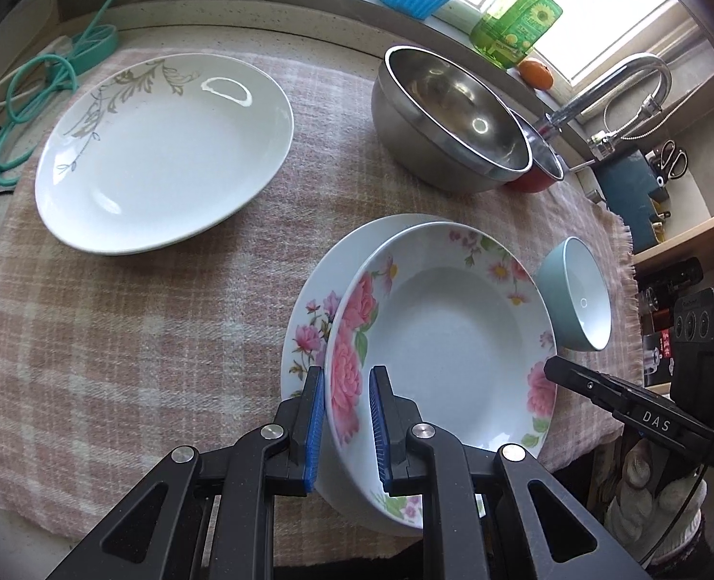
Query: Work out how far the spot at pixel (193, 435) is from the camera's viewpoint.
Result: 12.3 centimetres
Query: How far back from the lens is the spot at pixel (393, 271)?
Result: 15.3 centimetres
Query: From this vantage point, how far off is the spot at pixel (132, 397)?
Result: 11.5 centimetres
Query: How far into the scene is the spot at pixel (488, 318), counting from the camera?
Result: 19.4 centimetres
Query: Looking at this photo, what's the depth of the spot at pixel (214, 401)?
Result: 13.2 centimetres
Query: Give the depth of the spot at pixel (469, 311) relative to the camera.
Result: 19.0 centimetres
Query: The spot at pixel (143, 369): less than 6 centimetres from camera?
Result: no
